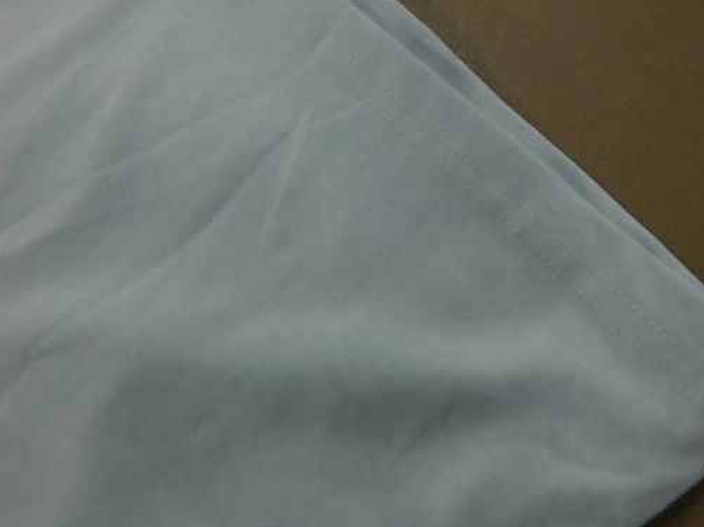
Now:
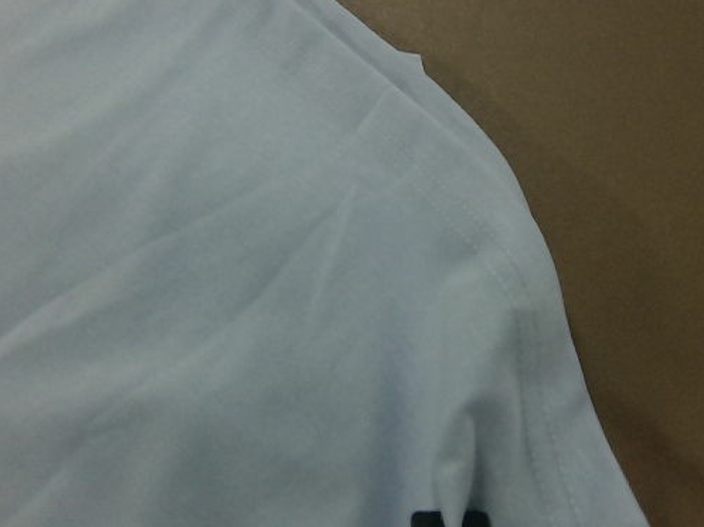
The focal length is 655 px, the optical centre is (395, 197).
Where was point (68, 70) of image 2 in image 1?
out of view
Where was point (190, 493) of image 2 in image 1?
[133, 416]
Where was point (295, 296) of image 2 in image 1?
[246, 220]
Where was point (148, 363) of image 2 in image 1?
[95, 287]
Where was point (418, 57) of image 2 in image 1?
out of view
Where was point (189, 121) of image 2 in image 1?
[145, 46]
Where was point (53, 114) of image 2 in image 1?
[10, 42]
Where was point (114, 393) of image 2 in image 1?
[60, 317]
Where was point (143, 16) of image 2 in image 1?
out of view
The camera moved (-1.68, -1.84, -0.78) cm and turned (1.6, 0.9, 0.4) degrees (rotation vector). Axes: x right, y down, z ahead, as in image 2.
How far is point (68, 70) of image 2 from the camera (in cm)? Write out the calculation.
Same point in image 1: out of view, so can't triangulate
Depth: about 25.9 cm
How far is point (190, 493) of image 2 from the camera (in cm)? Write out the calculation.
Same point in image 1: (133, 416)
Lens distortion: small
Without the rotation = (133, 416) rotated by (-1.6, -0.9, -0.4) degrees = (120, 440)
Shift in x = 120 - 190 = -70 px
Pixels from centre = 120 - 395 = -275 px
Depth = (focal length * move right - pixels from centre * move ahead) / shift = (655 * (-1.68) - (-275) * (-0.78)) / (-70) = (-1100.4 - 214.5) / (-70) = -1314.9 / (-70) = 18.8 cm
